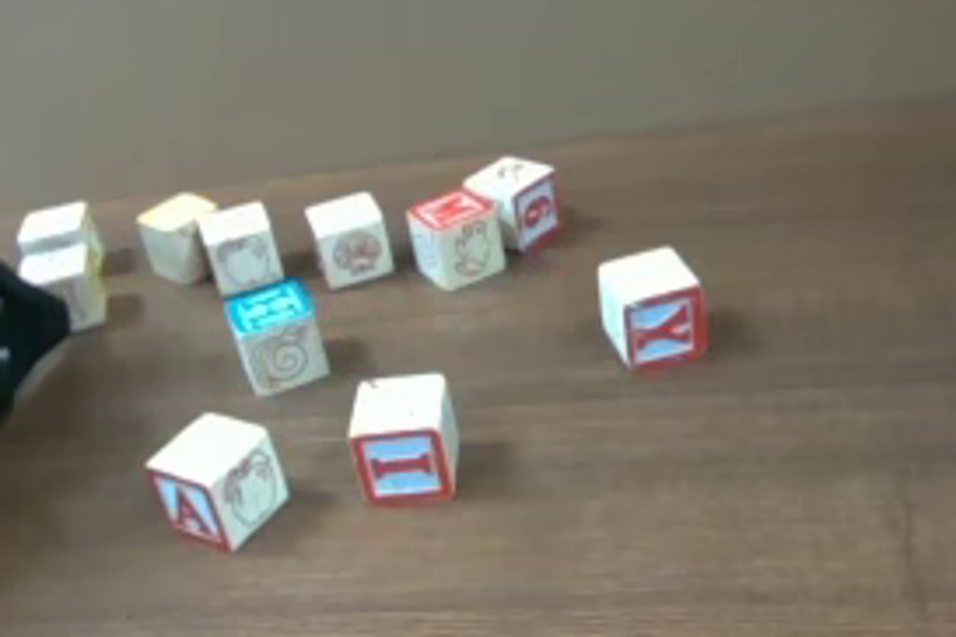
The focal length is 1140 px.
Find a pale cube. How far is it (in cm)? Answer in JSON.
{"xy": [169, 222], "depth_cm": 52.7}
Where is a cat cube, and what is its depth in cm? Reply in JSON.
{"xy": [653, 292], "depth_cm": 40.0}
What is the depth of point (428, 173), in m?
0.593
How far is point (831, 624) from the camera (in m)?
0.301
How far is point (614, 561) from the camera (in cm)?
33.5
